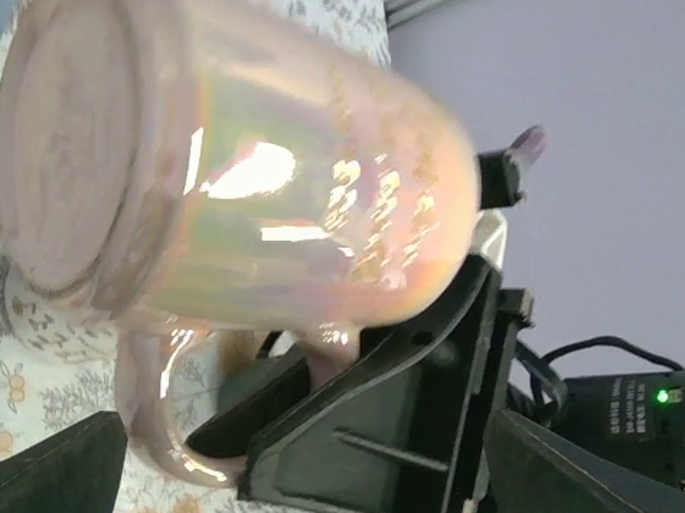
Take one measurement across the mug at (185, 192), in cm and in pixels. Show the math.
True span ≈ 8.9 cm
Edges: (64, 305), (340, 49)
Apparent span = √((340 - 64)² + (305 - 49)²) = 376 px
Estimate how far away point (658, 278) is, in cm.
73.6
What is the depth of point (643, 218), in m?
0.739
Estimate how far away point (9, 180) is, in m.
0.151
